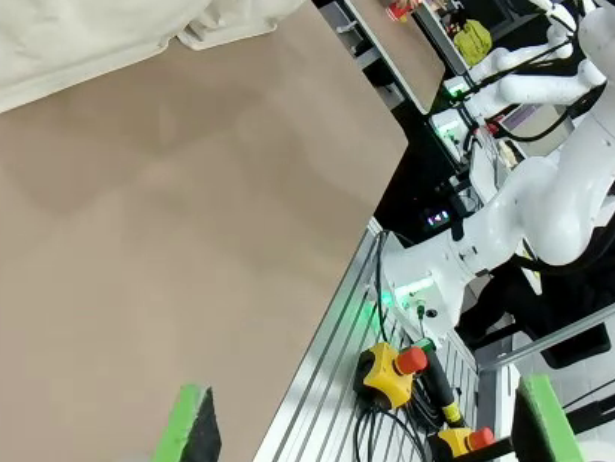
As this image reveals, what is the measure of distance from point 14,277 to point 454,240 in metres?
0.827

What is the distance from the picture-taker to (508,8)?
3.420 meters

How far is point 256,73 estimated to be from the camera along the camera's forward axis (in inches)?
27.04

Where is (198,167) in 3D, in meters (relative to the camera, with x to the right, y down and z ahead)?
(-0.103, -0.060, 0.503)

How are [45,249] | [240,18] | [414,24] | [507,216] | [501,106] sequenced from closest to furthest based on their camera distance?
[45,249] < [240,18] < [507,216] < [501,106] < [414,24]

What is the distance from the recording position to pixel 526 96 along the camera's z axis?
1.934 meters

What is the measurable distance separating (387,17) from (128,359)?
84.45 inches

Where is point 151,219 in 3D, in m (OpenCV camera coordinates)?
(-0.126, -0.009, 0.421)

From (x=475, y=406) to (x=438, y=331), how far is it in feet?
0.746

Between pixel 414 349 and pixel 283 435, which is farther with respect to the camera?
pixel 414 349

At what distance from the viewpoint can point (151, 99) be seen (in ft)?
1.605

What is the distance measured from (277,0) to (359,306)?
0.517 meters

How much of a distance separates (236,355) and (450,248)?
65.3 centimetres

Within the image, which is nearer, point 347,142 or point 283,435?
point 283,435

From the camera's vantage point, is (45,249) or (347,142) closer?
(45,249)

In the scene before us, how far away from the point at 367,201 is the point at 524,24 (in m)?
3.402

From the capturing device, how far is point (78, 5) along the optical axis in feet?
0.992

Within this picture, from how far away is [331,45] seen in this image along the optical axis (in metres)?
0.996

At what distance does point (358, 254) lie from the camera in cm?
101.4

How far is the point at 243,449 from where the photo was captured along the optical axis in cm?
37.7

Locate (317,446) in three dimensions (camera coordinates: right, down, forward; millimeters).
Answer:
(10, 278, 661)

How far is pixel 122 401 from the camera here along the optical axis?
32.0cm

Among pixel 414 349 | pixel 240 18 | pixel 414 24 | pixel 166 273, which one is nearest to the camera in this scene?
pixel 166 273
